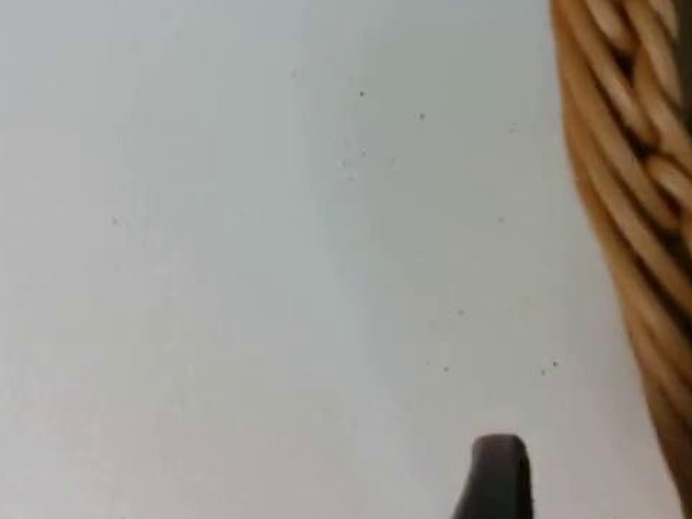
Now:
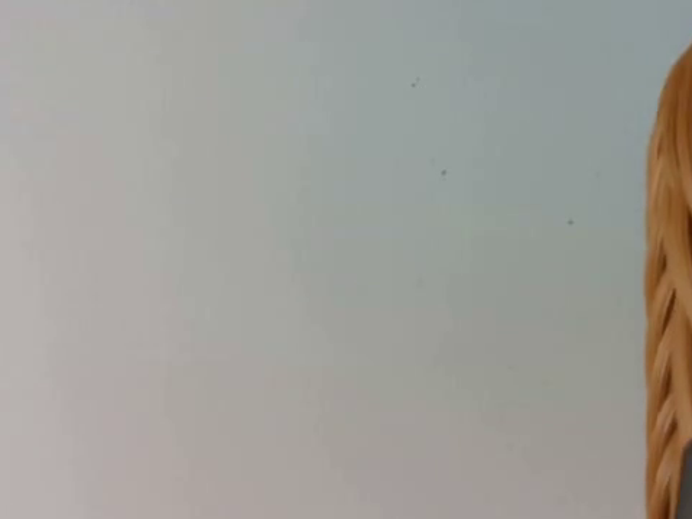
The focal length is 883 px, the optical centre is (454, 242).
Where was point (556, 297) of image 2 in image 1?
out of view
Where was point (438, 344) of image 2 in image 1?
[247, 42]
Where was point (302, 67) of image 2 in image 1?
out of view
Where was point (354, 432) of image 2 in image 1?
[112, 202]
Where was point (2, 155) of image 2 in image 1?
out of view
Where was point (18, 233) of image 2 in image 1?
out of view
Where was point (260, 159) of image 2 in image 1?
out of view
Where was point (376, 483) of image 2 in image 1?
[155, 281]
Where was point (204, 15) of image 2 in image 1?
out of view
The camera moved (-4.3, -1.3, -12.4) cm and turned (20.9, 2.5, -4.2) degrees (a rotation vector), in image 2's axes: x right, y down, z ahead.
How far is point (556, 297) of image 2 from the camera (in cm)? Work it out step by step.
Same point in image 1: out of view, so can't triangulate
Depth: about 31.7 cm
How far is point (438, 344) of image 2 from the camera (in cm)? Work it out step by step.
Same point in image 1: (247, 42)
Lens distortion: small
Without the rotation = (247, 42) rotated by (-20.9, -2.5, 4.2) degrees = (213, 352)
Parallax in x = 213 - 438 = -225 px
Pixels from centre = 213 - 454 = -241 px
Depth = (focal length * move right - pixels from centre * move ahead) / parallax = (883 * (-4.3) - (-241) * (-12.4)) / (-225) = (-3796.9 - 2988.4) / (-225) = -6785.3 / (-225) = 30.2 cm
